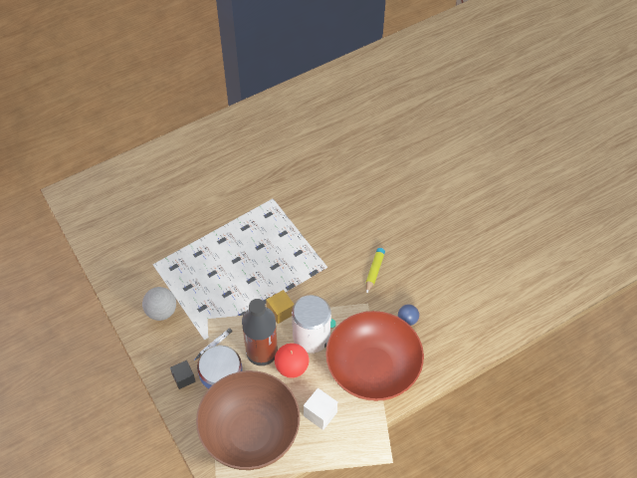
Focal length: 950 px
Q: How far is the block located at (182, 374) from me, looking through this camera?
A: Approx. 1.8 meters.
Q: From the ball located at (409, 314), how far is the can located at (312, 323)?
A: Approx. 0.2 meters.
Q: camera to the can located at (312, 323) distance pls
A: Approx. 1.8 meters.
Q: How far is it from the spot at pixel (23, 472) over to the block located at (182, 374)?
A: Approx. 1.1 meters.
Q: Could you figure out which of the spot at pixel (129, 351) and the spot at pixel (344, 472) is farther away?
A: The spot at pixel (344, 472).
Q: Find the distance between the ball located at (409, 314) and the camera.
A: Approx. 1.9 meters.
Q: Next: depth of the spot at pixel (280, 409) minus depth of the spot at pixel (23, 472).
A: Approx. -0.9 meters.
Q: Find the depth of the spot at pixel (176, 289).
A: Approx. 1.9 meters.
